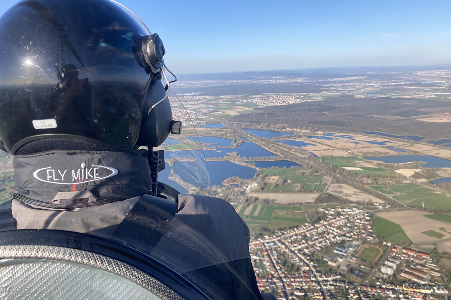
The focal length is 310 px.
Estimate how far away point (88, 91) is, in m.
0.458
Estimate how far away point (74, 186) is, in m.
0.435
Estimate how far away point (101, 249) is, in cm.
36.5
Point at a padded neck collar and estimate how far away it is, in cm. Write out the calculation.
Location: (82, 175)
Edge pixels: (14, 175), (149, 174)
Size in the image = sqrt((149 - 14)^2 + (175 - 174)^2) = 135 px
True size ≈ 19.4 cm
Distance = focal length * true size / size in the image = 310 * 19.4 / 135 = 44.5 cm
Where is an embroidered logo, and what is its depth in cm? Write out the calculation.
Location: (74, 174)
Edge pixels: (33, 176), (118, 172)
Size in the image = sqrt((118 - 33)^2 + (176 - 172)^2) = 85 px
True size ≈ 12.2 cm
Distance = focal length * true size / size in the image = 310 * 12.2 / 85 = 44.5 cm
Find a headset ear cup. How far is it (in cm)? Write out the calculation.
Location: (156, 117)
Edge pixels: (152, 146), (159, 80)
Size in the image = sqrt((159 - 152)^2 + (146 - 80)^2) = 66 px
True size ≈ 11.0 cm
Distance = focal length * true size / size in the image = 310 * 11.0 / 66 = 51.7 cm
